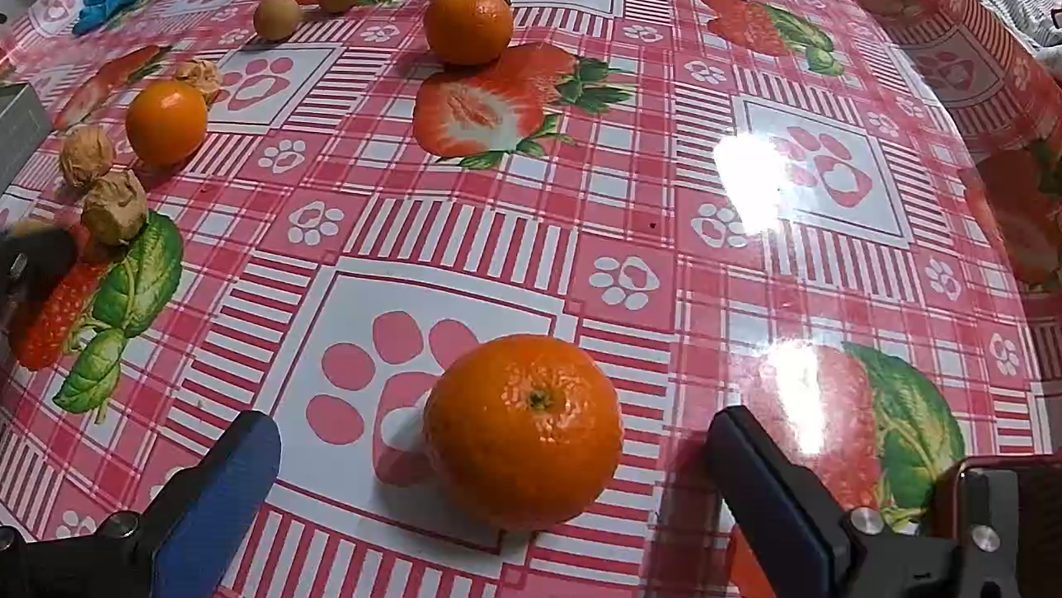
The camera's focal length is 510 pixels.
**Which is the shorter object by length in real life, the orange at pixel (x=523, y=427) or the walnut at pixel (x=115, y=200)?**
The walnut.

**With the camera as the reference point, is the walnut farther or closer than the orange at pixel (x=523, y=427)?**
Farther.

**In the photo, does the orange at pixel (x=523, y=427) lie right or left of the walnut?**
Right.

**Considering only the image's vertical axis, to reach the orange at pixel (x=523, y=427), which way does the walnut need to move?**
Down.

